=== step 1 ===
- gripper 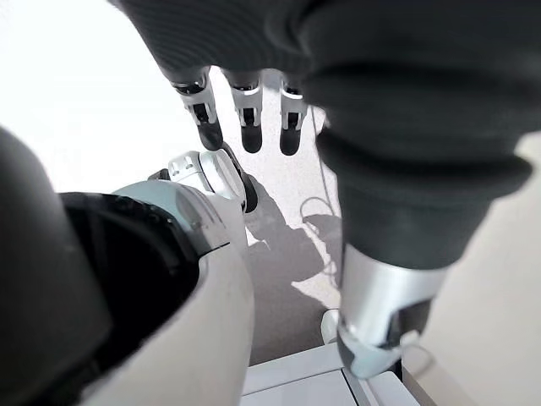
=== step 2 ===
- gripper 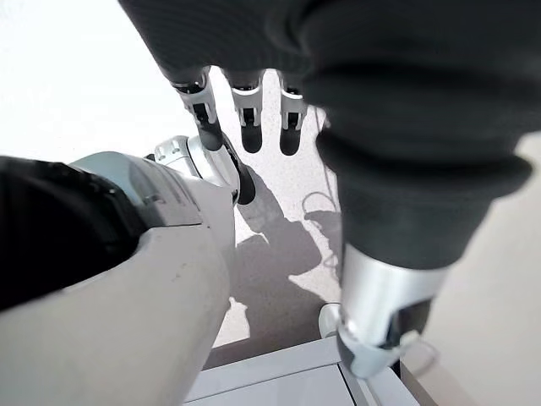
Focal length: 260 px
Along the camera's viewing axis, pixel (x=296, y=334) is 782 millimeters out.
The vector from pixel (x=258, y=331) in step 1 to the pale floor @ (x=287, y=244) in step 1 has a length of 275 millimeters.
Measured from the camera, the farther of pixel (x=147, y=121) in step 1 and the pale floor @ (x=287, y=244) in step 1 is the pale floor @ (x=287, y=244) in step 1.
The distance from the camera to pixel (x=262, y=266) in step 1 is 758 millimeters.
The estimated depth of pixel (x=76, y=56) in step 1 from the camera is 588 millimeters.
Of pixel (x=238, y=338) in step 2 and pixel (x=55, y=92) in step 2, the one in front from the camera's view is pixel (x=55, y=92) in step 2.
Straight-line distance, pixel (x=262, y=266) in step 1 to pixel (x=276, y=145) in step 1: 346 millimeters.
